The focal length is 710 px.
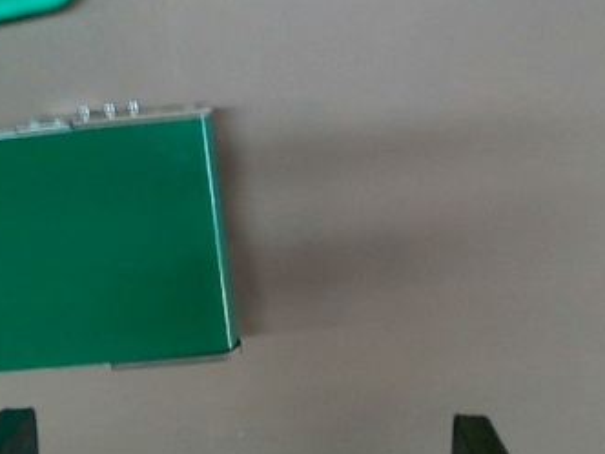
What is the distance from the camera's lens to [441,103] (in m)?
0.475

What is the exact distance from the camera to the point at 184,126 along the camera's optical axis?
1.344ft

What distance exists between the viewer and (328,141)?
482 mm

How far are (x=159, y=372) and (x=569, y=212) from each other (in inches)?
12.59

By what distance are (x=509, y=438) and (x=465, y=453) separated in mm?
451

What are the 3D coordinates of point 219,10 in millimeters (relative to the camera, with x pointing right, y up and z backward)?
(-54, 142, -454)

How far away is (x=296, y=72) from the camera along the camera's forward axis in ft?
1.532

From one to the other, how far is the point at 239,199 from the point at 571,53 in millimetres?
246

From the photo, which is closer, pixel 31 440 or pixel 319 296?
pixel 31 440

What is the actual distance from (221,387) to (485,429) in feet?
1.355

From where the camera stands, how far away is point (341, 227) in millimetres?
500

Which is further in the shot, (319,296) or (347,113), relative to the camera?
(319,296)

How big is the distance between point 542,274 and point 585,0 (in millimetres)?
193

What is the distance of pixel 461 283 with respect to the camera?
0.515 metres

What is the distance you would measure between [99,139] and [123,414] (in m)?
0.234

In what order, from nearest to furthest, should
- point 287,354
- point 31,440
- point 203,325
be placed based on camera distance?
point 31,440, point 203,325, point 287,354

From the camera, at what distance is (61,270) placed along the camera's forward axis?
1.420 feet

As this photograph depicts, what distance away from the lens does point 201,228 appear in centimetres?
42.9

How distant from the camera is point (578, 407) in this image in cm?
54.7

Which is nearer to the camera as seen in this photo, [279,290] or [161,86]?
[161,86]

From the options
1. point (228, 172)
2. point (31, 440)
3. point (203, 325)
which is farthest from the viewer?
point (228, 172)

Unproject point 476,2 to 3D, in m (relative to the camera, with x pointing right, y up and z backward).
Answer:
(0.115, 0.148, -0.455)

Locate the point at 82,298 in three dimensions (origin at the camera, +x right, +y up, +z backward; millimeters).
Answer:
(-136, -44, -439)
